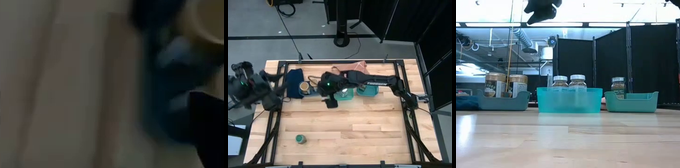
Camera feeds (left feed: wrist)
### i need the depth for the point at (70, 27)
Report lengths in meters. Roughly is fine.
0.37 m.

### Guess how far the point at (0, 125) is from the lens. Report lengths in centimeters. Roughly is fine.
32 cm.

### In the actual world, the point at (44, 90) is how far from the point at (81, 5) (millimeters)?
115 mm.

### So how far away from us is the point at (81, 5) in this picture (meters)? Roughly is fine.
0.38 m.

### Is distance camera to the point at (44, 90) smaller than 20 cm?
No.

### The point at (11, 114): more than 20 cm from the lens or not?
Yes.

